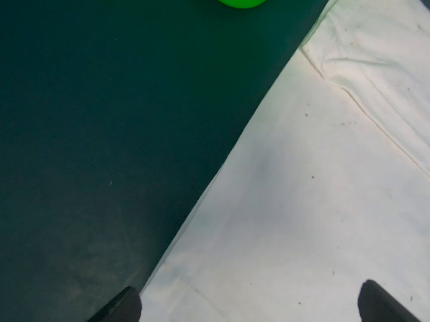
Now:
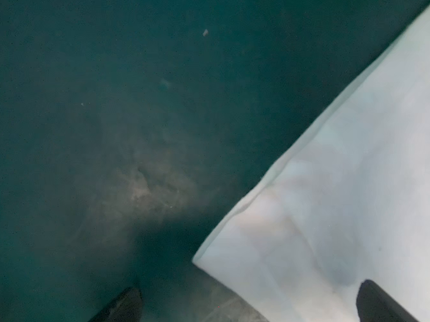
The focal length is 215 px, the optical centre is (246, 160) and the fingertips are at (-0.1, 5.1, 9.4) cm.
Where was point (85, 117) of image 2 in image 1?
[31, 253]
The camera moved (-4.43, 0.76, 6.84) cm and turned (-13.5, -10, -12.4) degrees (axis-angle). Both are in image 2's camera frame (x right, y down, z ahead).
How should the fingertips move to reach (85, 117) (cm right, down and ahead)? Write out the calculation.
Match in image 1: (31, 253)
Lens distortion: small, but non-square pixels can throw off triangulation
Estimated depth ≈ 8.3 cm
Right of the camera = (x − centre x) × depth / focal length = (85 − 246) × 8.3 / 215 = -6.2 cm
Down from the camera = (y − centre y) × depth / focal length = (117 − 160) × 8.3 / 215 = -1.7 cm
Offset = (right, down, depth) − fingertips = (-6.2, -1.7, 8.3) − (-0.1, 5.1, 9.4) = (-6.1, -6.8, -1.1) cm
Between the fingers? no
